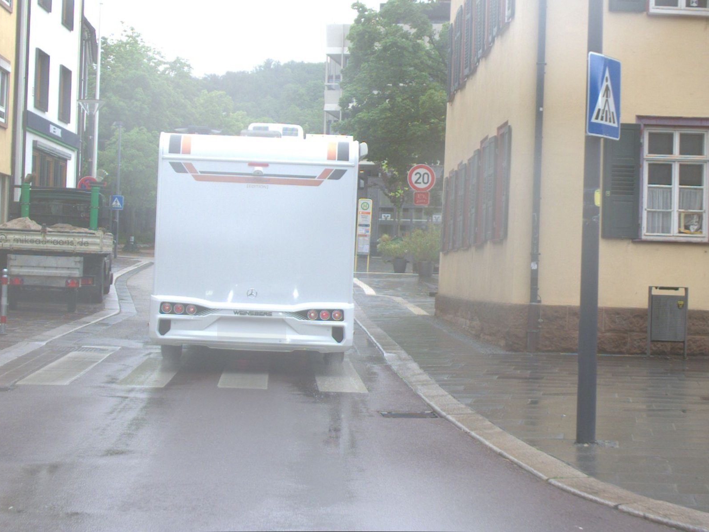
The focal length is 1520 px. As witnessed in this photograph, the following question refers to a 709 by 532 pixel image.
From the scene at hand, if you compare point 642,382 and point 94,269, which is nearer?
point 642,382

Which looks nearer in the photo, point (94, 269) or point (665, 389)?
point (665, 389)

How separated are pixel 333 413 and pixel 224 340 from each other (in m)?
1.41

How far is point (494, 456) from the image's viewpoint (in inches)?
423

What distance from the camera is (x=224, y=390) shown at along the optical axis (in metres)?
15.1

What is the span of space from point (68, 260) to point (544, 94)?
979 cm

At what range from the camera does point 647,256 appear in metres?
20.4

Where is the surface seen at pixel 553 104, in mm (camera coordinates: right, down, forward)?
(2640, -2133, 20222)

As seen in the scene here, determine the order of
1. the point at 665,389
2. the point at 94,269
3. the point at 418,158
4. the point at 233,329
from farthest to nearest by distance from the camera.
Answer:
the point at 418,158 → the point at 94,269 → the point at 665,389 → the point at 233,329

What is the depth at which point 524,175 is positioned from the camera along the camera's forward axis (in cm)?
2097

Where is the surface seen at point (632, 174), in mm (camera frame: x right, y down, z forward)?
(3706, -1206, 20356)

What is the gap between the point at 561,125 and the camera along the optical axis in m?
20.4

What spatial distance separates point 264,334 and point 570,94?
21.2 feet

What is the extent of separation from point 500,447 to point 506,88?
13165 mm

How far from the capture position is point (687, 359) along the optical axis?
20.0 metres

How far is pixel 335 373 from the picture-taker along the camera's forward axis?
17.2m

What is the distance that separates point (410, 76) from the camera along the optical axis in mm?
37244

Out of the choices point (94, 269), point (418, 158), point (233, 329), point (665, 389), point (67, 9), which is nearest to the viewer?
point (233, 329)

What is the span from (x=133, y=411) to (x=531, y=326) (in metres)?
8.50

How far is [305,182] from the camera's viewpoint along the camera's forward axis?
16.4 meters

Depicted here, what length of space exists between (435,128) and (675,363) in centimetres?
1772

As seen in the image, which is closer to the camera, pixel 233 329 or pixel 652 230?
pixel 233 329

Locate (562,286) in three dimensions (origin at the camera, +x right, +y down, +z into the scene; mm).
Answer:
(2787, 267, 20377)
